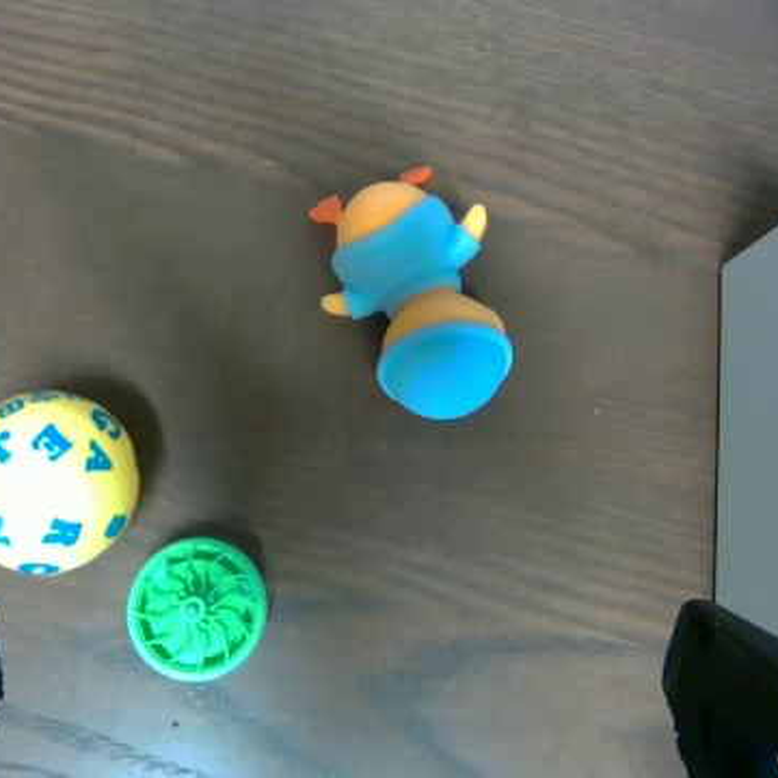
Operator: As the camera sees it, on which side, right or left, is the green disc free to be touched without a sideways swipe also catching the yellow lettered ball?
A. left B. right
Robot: B
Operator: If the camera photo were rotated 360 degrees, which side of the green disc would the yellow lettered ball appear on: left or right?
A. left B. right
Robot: A
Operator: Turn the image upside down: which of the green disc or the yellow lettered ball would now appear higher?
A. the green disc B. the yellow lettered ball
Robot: A
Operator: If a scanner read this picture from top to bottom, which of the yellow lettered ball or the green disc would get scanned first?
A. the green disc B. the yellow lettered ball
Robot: B
